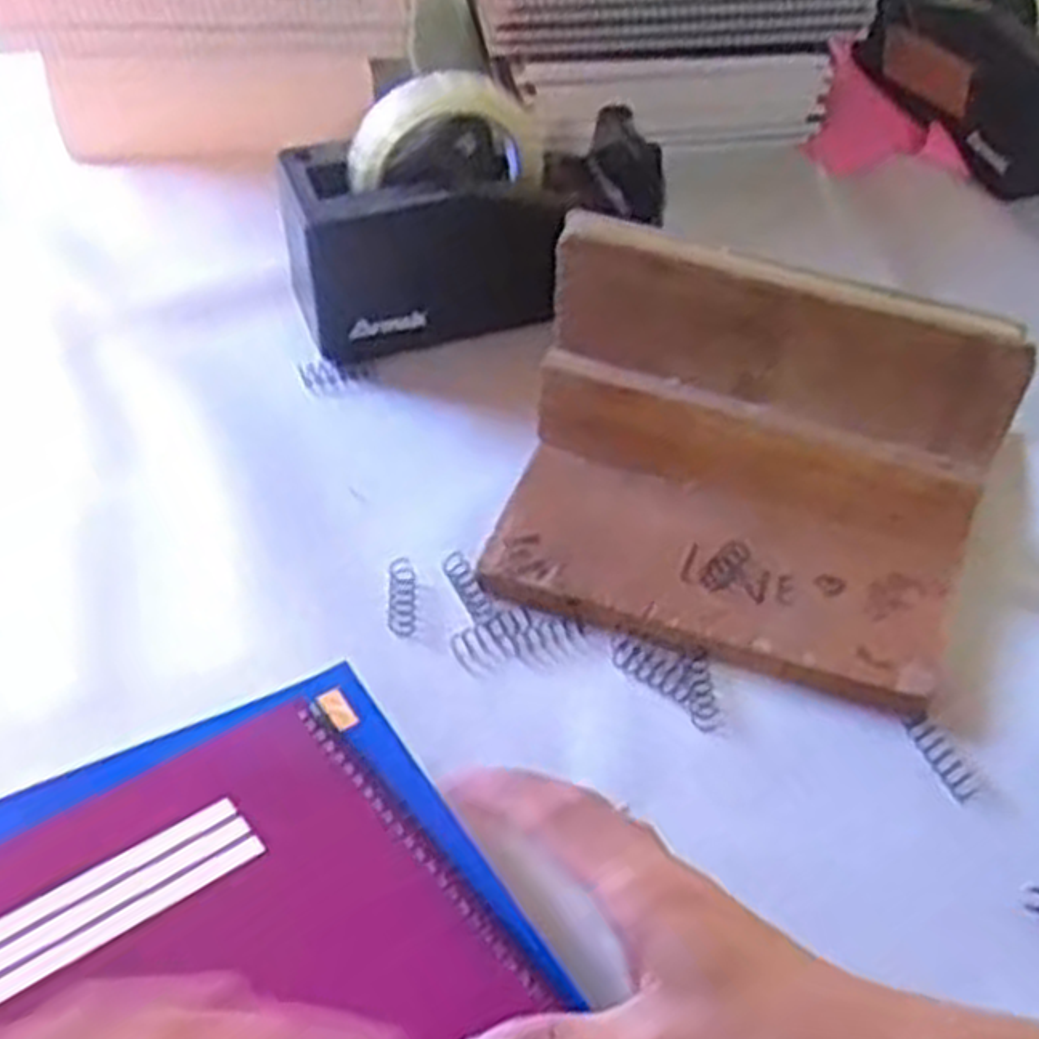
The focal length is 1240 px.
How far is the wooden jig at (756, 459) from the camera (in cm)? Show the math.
Edges: (539, 382), (981, 501)
Real span ≈ 19.8 cm
Span in pixels = √((981 − 539)² + (501 − 382)²) = 458 px
Depth = focal length × real span ÷ span in pixels = 1240 × 19.8 ÷ 458 = 53.6 cm
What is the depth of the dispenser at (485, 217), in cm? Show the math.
Edges: (281, 217), (663, 217)
Real span ≈ 20.3 cm
Span in pixels = 663 − 281 = 382 px
Depth = focal length × real span ÷ span in pixels = 1240 × 20.3 ÷ 382 = 65.9 cm
